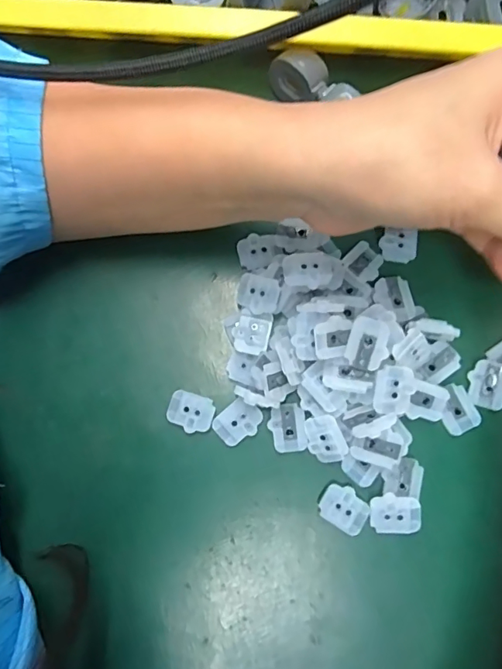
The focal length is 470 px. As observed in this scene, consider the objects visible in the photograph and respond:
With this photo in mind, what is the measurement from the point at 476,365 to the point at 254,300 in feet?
0.350

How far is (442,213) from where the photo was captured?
6.14 inches

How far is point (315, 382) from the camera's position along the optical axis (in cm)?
20.4

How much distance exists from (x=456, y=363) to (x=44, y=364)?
19.3 cm

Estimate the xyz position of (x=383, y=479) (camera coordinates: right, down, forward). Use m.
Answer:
(0.060, 0.065, 0.210)

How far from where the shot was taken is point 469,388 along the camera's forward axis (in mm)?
218

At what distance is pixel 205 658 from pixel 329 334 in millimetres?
149

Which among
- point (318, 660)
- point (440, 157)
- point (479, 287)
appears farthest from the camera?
point (479, 287)

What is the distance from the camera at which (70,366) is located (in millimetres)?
224

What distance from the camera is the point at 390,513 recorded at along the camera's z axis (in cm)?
20.5

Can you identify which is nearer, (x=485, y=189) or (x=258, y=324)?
(x=485, y=189)

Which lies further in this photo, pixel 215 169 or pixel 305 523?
pixel 305 523

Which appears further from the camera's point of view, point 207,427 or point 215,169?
point 207,427

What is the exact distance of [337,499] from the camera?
0.207 meters

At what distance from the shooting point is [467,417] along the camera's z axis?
21.5 cm

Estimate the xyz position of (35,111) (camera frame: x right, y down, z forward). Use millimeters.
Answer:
(-80, -82, 173)

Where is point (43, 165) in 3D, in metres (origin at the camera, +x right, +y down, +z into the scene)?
(-0.078, -0.064, 0.177)

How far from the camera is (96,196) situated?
188 millimetres

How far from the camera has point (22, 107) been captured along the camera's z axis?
0.564 feet

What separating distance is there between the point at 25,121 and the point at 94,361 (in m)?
0.105

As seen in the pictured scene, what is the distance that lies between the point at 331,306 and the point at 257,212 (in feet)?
0.169

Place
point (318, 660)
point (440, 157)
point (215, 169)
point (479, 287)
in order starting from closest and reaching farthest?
1. point (440, 157)
2. point (215, 169)
3. point (318, 660)
4. point (479, 287)

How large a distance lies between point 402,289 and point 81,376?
0.514 feet
